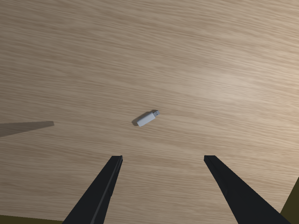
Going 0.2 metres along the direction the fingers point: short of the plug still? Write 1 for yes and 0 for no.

0

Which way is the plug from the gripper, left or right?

left

